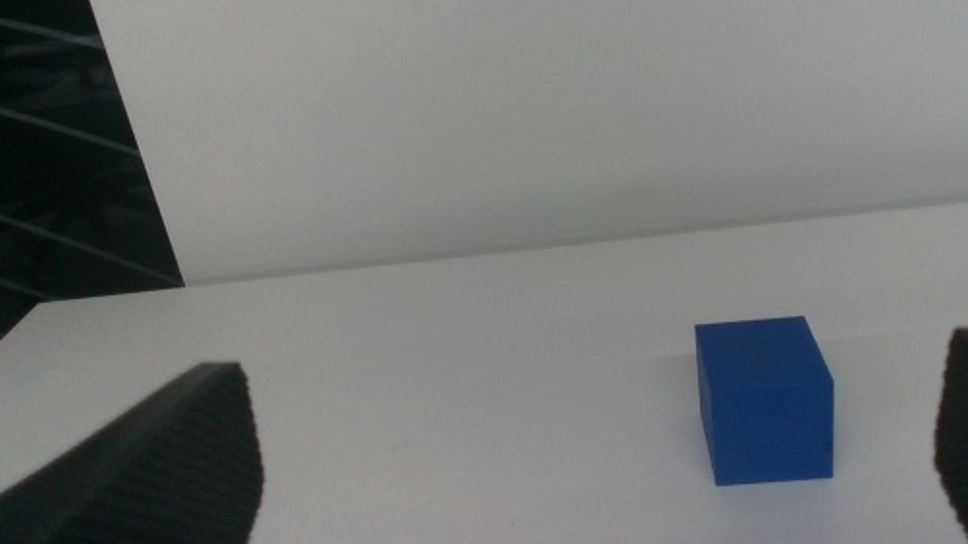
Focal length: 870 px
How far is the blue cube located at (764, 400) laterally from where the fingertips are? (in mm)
right: 78 mm

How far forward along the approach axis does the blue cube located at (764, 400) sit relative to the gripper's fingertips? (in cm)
approx. 20 cm

